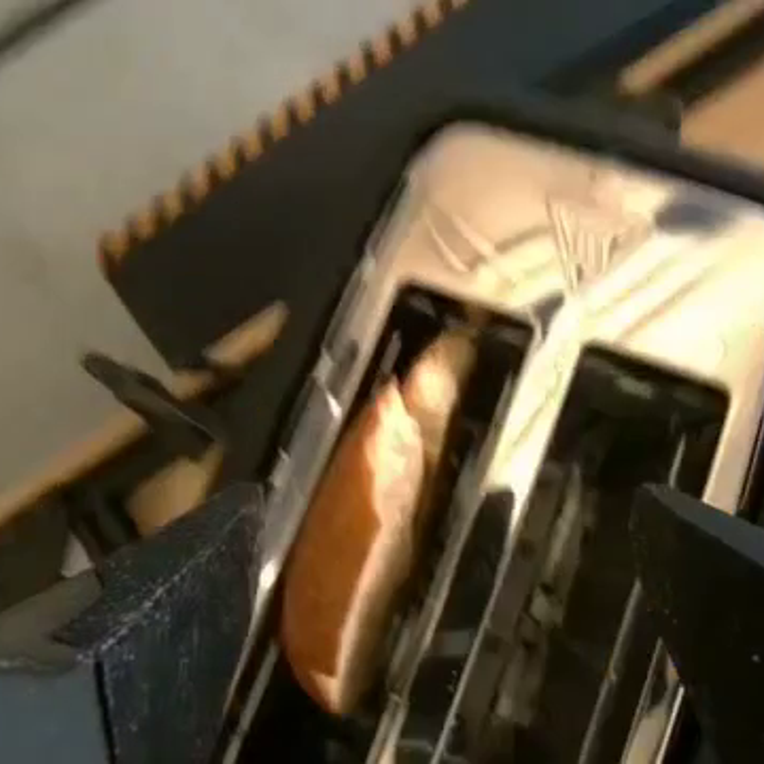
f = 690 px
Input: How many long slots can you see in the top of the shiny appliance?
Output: There are two slots.
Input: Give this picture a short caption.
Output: Bread in a shiny toaster
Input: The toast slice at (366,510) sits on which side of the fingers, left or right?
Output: Left
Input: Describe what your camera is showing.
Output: A shiny metal toaster is seen from above between two dark gripper fingers, with a piece of bread in its left slot and the right slot empty.
